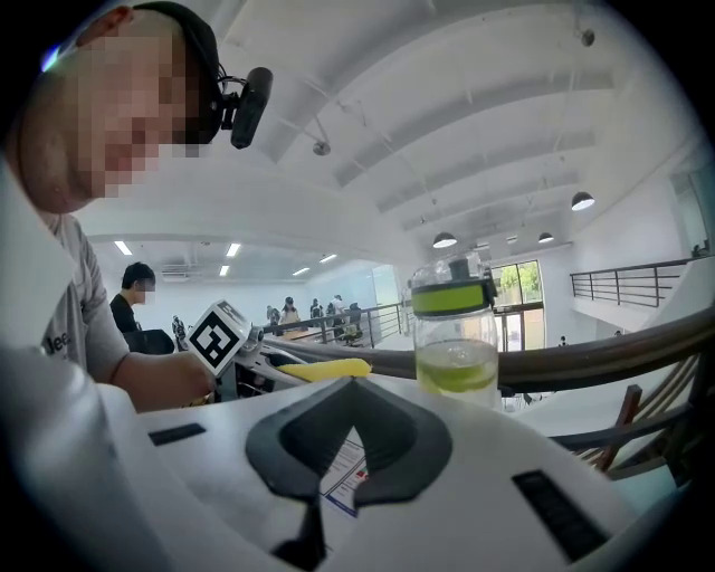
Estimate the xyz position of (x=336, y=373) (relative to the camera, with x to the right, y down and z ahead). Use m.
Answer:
(-0.032, 0.126, 0.236)

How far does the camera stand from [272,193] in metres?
2.151

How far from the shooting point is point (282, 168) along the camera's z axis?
2220 millimetres

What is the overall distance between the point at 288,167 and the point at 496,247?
239.06 inches

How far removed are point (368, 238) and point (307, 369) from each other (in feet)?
12.360

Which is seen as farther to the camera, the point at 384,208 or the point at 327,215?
the point at 384,208

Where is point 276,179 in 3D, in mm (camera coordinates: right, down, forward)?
(-1272, -1723, 2198)

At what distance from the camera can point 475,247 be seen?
5.019 metres

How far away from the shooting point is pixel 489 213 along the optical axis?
4.161 metres

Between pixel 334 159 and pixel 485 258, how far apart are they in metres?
5.487

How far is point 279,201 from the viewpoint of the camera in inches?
88.32

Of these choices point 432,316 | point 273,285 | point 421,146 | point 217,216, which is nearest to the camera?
point 432,316

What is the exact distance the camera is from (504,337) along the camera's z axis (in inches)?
196.73

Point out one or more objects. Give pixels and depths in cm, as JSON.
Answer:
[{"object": "cob", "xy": [324, 370], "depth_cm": 24.0}]

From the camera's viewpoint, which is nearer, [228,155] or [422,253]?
[228,155]

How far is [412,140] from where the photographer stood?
2125 millimetres

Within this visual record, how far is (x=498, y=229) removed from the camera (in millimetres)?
4344

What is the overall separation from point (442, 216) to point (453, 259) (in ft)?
17.438
